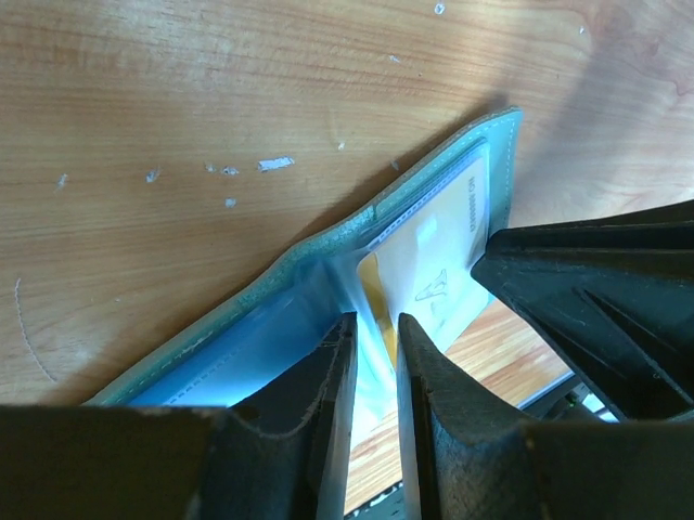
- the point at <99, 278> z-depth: 97 millimetres
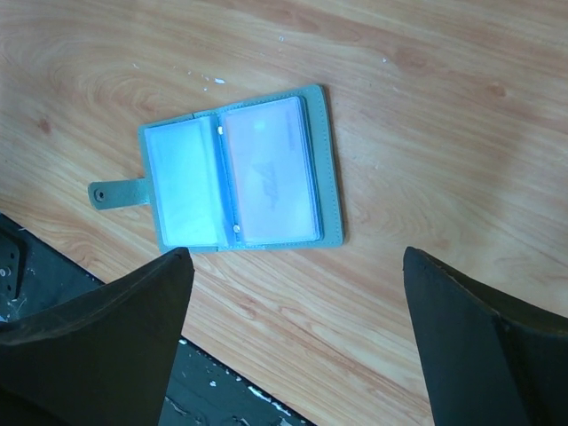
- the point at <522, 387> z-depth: 67 millimetres
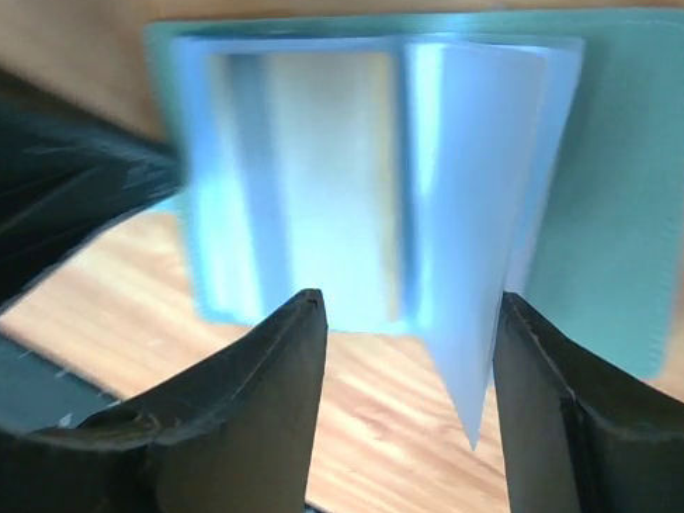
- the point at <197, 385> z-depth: 91 millimetres
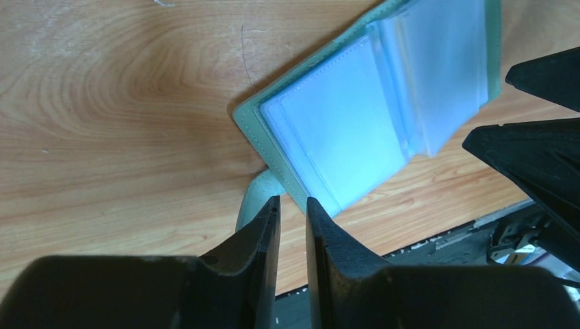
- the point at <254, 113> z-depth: 137 millimetres
